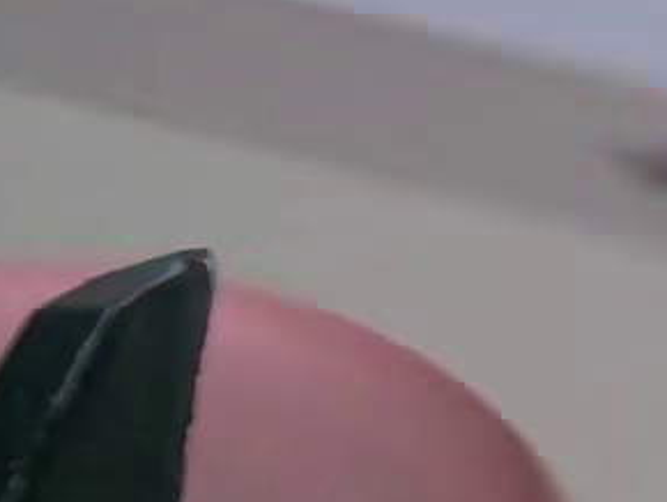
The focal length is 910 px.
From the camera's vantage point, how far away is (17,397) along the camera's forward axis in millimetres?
69

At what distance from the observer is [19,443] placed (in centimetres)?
6.5

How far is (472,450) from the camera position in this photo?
26.3cm

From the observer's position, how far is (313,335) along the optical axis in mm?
295

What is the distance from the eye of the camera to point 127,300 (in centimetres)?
8.0
